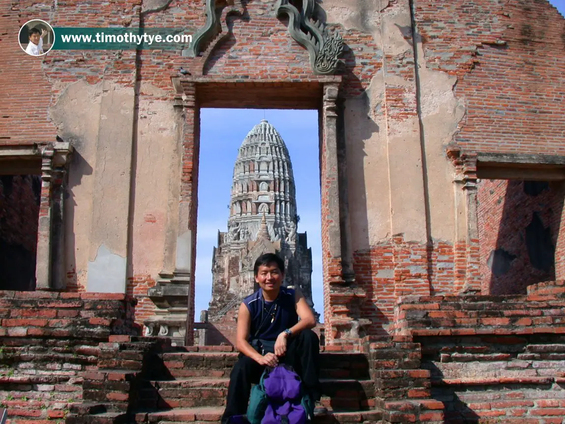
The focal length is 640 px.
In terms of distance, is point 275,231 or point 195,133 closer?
point 195,133

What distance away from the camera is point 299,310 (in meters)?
5.18

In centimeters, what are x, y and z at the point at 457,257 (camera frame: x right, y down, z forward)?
(268, 70, 976)

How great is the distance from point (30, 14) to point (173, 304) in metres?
5.60

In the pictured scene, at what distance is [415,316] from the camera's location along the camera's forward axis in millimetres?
6621

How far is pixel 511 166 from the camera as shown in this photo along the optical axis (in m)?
10.2

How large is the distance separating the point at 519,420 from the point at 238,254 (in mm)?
36391

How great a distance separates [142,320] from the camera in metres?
9.41

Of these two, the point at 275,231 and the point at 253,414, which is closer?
the point at 253,414

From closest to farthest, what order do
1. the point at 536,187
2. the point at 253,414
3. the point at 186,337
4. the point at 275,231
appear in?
the point at 253,414, the point at 186,337, the point at 536,187, the point at 275,231

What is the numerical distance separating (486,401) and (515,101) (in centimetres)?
589

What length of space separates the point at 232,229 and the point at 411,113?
35.2 m

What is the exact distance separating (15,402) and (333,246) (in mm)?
5007

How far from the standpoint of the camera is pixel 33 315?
21.0 ft

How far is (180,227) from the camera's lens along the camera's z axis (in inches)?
377

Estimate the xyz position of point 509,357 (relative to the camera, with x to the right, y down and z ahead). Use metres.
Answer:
(2.33, 1.49, 6.54)

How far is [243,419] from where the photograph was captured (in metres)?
4.76

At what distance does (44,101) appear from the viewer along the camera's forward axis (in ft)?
33.8

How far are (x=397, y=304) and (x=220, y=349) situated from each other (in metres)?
2.06

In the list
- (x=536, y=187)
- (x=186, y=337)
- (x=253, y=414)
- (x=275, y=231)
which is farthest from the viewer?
(x=275, y=231)

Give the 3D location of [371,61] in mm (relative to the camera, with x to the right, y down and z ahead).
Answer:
(1454, -2468, 10476)

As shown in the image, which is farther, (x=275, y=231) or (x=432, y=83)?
(x=275, y=231)

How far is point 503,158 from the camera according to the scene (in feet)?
32.9
